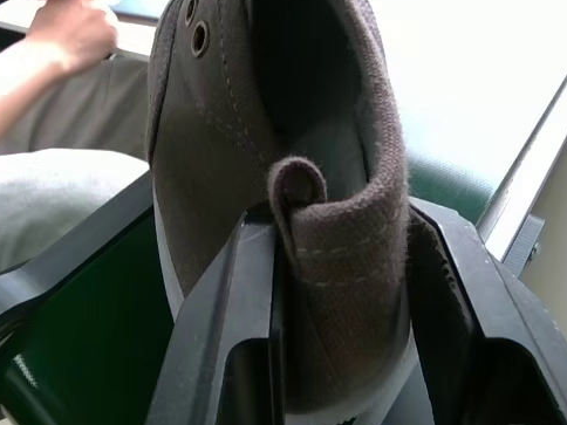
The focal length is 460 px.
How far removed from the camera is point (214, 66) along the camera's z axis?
0.086 m

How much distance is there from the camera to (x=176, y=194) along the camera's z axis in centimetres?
10.9

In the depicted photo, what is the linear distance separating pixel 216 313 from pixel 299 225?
0.017 metres

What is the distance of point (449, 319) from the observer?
0.220 feet

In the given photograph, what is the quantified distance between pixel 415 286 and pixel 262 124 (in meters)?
0.040

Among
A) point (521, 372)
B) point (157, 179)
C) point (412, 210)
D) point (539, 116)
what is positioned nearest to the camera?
point (521, 372)

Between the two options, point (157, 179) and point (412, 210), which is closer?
point (412, 210)

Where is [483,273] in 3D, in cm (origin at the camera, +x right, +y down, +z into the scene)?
(3.0, 0.9, 6.7)

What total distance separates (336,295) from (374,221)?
0.043ft

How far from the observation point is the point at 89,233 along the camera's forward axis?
138mm

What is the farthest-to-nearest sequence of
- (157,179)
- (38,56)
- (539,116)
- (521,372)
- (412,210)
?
(38,56) → (539,116) → (157,179) → (412,210) → (521,372)

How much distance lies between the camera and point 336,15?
2.91 inches

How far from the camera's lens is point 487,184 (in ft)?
0.419

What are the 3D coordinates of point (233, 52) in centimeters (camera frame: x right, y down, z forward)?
(-0.9, -2.9, 8.3)

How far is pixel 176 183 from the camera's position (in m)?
0.107

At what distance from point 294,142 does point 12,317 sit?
0.089 m

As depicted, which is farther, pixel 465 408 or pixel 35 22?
pixel 35 22

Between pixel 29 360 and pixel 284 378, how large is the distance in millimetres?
87

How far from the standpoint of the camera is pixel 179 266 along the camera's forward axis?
0.378ft

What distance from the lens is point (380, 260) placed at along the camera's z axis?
0.069 m

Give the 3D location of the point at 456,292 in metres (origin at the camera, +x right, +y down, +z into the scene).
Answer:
(0.025, 0.011, 0.065)

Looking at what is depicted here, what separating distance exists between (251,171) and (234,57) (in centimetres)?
2.1

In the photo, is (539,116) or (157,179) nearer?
(157,179)
